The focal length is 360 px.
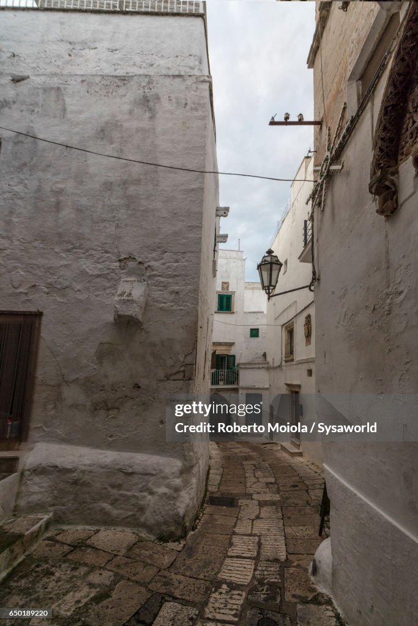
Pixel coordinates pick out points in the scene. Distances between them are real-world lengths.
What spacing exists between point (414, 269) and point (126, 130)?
4378 millimetres

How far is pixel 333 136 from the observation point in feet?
13.7

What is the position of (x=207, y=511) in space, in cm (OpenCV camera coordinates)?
(-2, 266, 479)

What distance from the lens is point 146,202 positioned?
190 inches

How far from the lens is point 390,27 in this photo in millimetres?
3082

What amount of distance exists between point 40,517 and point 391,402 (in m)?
3.77

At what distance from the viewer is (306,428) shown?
8.97 metres

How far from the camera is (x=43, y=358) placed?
4461 millimetres

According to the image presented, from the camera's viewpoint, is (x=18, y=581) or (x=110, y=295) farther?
(x=110, y=295)

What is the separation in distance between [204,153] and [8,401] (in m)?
4.13

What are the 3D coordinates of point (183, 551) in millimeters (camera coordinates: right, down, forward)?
(-258, 2459, 3678)

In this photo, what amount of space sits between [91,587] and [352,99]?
5.10 metres

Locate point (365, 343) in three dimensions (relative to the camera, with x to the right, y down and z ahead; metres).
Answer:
(1.25, 0.25, 2.85)

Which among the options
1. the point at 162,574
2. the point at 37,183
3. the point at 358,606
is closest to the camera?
the point at 358,606

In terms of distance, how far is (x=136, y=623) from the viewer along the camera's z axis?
260cm

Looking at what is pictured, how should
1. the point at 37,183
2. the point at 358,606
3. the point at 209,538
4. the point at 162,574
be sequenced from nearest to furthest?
the point at 358,606, the point at 162,574, the point at 209,538, the point at 37,183

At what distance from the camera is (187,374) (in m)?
4.35

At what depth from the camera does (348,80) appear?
147 inches

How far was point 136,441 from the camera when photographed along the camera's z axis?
423 centimetres

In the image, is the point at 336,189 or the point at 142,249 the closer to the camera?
the point at 336,189

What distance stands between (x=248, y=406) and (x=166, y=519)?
12981 mm

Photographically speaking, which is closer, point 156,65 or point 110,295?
point 110,295

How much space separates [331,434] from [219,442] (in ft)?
29.4
